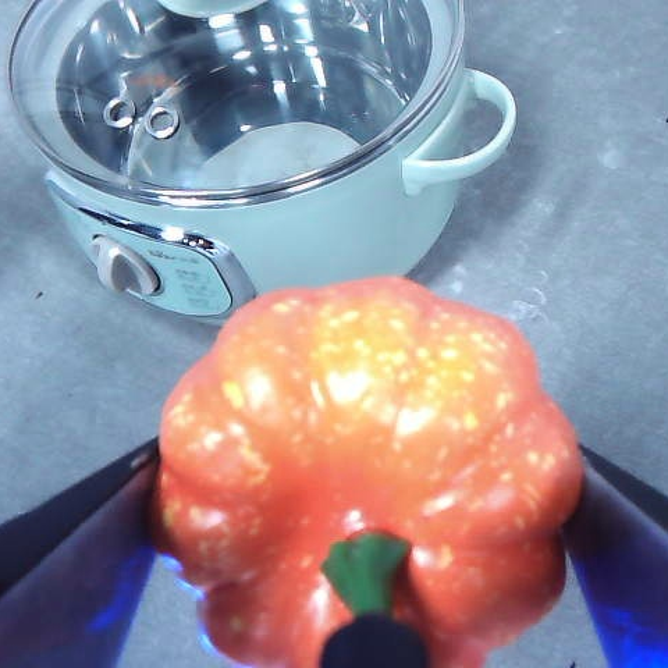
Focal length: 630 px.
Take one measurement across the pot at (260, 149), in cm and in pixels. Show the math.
Physical span ≈ 21.3 cm
Edge pixels: (49, 160), (494, 160)
Apparent span = 494 - 49 = 445 px
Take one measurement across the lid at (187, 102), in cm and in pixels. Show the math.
Physical span ≈ 21.5 cm
Edge pixels: (16, 102), (433, 102)
Apparent span = 433 - 16 = 417 px
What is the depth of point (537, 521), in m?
0.105
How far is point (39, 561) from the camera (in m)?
0.088
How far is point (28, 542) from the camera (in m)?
0.088
